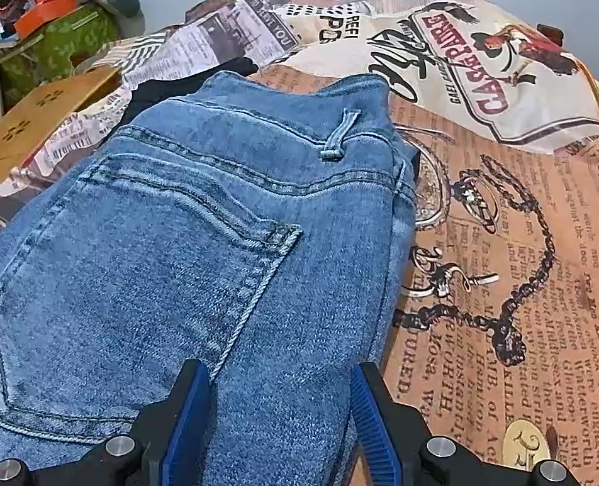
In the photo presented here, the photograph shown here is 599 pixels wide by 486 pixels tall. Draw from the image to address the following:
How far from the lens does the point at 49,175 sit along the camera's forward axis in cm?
45.3

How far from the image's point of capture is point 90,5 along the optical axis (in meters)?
1.33

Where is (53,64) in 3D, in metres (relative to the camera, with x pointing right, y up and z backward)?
(-1.005, 0.779, -1.264)

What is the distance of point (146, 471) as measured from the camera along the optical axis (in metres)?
0.06

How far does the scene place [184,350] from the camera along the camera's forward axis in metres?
0.12

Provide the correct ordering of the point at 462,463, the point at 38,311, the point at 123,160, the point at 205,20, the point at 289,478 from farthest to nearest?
the point at 205,20, the point at 123,160, the point at 38,311, the point at 289,478, the point at 462,463

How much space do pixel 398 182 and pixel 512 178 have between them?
195mm

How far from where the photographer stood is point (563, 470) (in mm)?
59

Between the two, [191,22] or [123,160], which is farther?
[191,22]

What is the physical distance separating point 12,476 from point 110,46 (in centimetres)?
132.4

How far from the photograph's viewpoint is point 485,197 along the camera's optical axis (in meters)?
0.28

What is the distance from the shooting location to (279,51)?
61.8 cm

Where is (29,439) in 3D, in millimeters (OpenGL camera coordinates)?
(-90, -63, -94)

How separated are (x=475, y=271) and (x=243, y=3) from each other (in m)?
0.70

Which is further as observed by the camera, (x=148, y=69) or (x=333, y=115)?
(x=148, y=69)

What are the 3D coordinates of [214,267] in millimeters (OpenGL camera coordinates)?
(-32, -9, -146)

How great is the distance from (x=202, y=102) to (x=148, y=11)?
5.692 feet

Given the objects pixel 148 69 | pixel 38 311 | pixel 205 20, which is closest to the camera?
pixel 38 311

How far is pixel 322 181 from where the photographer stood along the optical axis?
185mm

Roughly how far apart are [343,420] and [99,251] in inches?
4.44

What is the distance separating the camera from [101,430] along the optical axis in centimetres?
10.1

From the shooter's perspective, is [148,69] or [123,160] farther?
[148,69]

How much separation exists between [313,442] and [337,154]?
0.14 metres
